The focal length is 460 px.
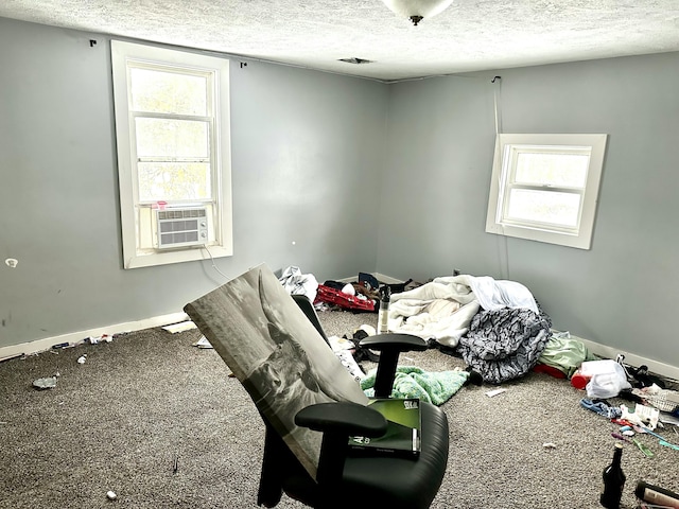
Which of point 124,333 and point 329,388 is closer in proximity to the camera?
point 329,388

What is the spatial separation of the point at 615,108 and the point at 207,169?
10.5 feet

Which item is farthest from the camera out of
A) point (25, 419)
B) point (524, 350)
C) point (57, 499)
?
point (524, 350)

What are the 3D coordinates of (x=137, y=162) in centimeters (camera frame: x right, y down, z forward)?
(-153, -70, 349)

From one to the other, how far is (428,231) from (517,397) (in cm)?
216

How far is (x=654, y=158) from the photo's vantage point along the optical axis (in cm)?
319

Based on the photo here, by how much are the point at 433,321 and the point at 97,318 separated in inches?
104

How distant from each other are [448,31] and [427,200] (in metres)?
2.14

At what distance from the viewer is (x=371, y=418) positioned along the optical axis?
3.93 feet

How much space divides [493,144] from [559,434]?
2533 millimetres

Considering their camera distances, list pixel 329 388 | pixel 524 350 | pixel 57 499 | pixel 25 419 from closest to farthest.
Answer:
pixel 329 388 → pixel 57 499 → pixel 25 419 → pixel 524 350

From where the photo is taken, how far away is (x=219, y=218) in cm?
400

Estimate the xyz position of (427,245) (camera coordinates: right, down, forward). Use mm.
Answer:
(911, -94, 4785)

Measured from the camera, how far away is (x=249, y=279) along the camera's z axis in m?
1.62

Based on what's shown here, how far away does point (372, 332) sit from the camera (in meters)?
3.78

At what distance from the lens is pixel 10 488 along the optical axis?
1973 mm

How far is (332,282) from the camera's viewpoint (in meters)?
4.66

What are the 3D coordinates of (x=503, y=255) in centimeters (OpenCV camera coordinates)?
(148, 0, 415)

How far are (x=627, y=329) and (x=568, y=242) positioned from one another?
0.77 meters

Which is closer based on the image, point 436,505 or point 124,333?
point 436,505

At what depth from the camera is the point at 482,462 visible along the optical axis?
226 centimetres

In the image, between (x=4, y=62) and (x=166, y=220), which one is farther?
(x=166, y=220)

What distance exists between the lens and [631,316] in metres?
3.38
